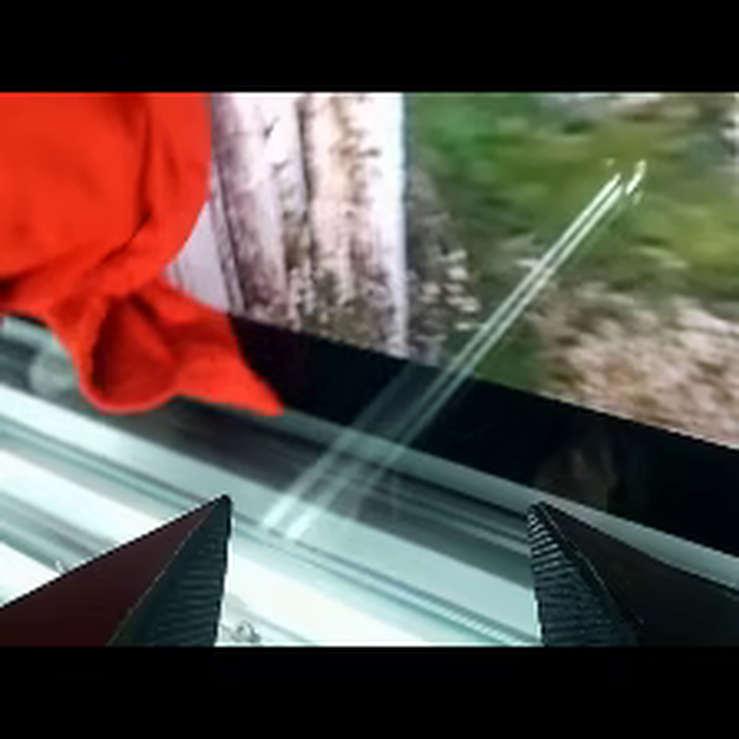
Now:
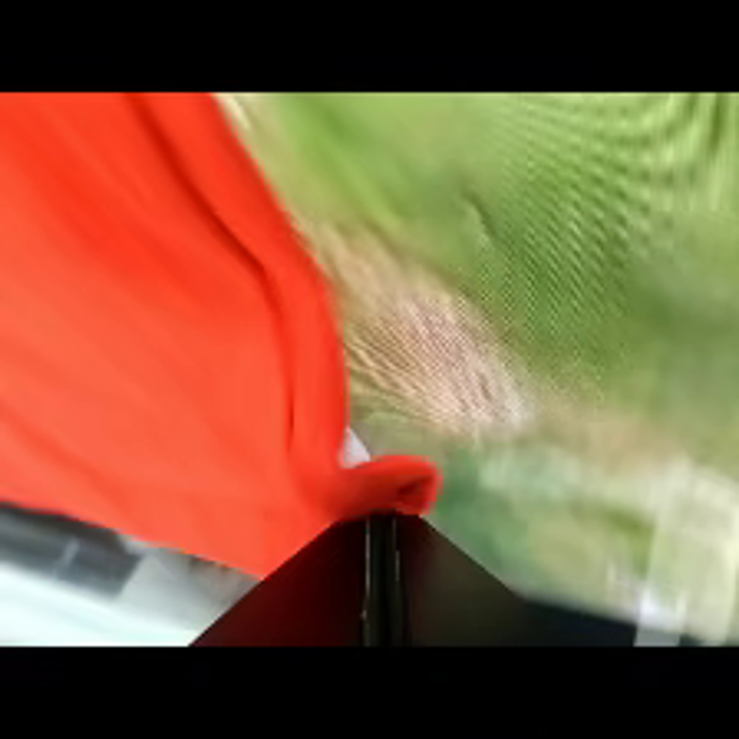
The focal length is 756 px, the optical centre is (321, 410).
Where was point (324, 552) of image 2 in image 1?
on the gripper
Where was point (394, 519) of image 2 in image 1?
on the gripper
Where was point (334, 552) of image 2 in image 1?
on the gripper
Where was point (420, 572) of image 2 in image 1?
on the gripper
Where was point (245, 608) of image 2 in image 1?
on the gripper
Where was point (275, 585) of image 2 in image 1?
on the gripper
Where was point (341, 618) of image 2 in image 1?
on the gripper
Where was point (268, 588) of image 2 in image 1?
on the gripper
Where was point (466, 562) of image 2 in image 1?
on the gripper
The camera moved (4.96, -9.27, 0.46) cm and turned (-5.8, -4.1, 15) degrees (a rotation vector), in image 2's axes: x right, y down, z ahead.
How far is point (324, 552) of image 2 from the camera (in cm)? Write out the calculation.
In image 1: it moves with the camera, so can't triangulate
Depth by eye ~ 13.3 cm
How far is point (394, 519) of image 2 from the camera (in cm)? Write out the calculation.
In image 1: it moves with the camera, so can't triangulate
Depth by eye ~ 15.4 cm
